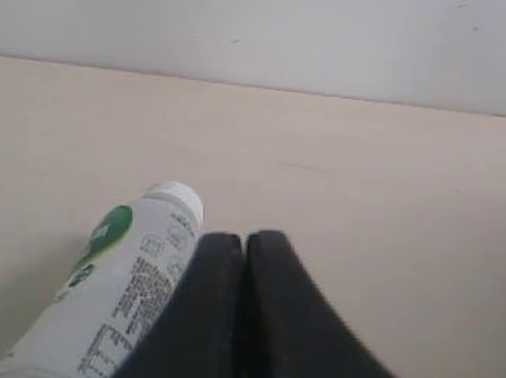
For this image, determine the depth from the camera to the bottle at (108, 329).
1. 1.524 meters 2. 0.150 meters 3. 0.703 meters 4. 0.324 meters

4

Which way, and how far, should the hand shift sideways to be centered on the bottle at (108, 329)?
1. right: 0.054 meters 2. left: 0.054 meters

2

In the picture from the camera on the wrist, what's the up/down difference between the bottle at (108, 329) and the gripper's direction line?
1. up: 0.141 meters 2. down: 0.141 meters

2

